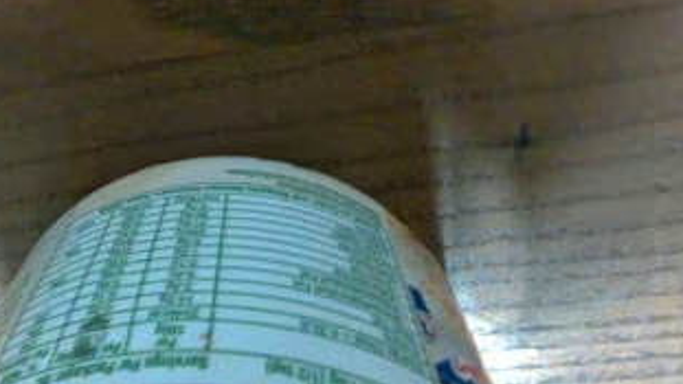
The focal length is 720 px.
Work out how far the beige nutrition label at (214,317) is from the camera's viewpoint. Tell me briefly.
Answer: The z-distance from the camera to the beige nutrition label at (214,317) is 6.4 cm.
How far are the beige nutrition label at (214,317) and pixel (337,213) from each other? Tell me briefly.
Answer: Between the beige nutrition label at (214,317) and pixel (337,213), the distance is 2.7 cm.
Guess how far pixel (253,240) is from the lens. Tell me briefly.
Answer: The z-distance from the camera to pixel (253,240) is 7.5 cm.
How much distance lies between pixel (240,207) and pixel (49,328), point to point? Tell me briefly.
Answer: The vector from pixel (240,207) to pixel (49,328) has a length of 2.5 cm.
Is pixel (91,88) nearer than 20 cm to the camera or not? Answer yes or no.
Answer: yes
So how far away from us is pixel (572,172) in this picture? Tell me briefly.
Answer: Measured from the camera, pixel (572,172) is 10.4 cm away.
